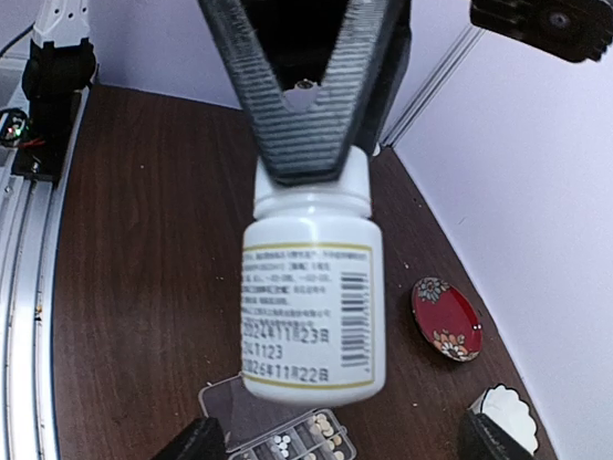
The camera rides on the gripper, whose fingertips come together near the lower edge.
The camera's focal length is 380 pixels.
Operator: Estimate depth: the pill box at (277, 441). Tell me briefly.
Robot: The pill box at (277, 441) sits 333 millimetres from the camera.
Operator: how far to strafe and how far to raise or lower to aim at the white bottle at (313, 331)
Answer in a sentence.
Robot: The end effector points straight at the white bottle at (313, 331) after shifting 6 millimetres to the left and 41 millimetres up.
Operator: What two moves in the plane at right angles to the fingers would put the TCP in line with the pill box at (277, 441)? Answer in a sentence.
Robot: The alignment correction needed for the pill box at (277, 441) in the gripper's own frame is 60 millimetres to the left and 233 millimetres down.
